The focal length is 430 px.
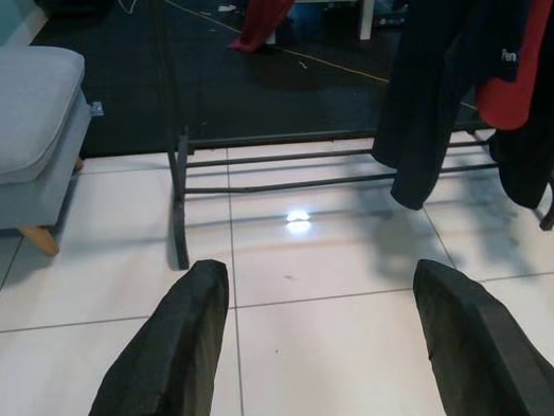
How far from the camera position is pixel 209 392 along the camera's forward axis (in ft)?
0.288

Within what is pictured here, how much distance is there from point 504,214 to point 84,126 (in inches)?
46.06

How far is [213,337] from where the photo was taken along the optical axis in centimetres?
9.0

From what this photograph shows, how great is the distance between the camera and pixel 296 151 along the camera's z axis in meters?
1.391

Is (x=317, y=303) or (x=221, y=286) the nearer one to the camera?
(x=221, y=286)

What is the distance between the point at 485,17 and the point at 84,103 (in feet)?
3.220

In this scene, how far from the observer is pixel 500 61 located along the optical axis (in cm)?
70.6

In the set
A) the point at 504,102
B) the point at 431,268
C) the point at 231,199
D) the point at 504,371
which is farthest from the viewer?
the point at 231,199

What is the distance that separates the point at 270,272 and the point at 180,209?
258 millimetres

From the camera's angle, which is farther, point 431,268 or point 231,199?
point 231,199

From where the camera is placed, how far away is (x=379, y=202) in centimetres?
119.4

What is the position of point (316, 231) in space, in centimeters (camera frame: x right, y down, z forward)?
(10.1, 6.1, 111.2)

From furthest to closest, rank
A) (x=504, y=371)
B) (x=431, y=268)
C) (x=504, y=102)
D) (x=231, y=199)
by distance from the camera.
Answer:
(x=231, y=199), (x=504, y=102), (x=431, y=268), (x=504, y=371)

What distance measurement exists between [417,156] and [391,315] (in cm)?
35.0

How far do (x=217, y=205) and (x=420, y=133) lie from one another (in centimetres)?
56.6

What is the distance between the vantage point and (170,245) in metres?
1.074

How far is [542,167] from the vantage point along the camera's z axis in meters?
0.951

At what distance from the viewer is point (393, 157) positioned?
102.8cm

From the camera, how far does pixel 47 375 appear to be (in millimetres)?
837

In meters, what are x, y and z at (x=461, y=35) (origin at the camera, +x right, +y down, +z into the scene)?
(0.306, -0.287, 0.714)

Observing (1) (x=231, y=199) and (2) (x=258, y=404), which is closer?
(2) (x=258, y=404)

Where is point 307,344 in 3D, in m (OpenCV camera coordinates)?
(0.063, 0.284, 0.883)

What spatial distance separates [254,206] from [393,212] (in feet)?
1.242
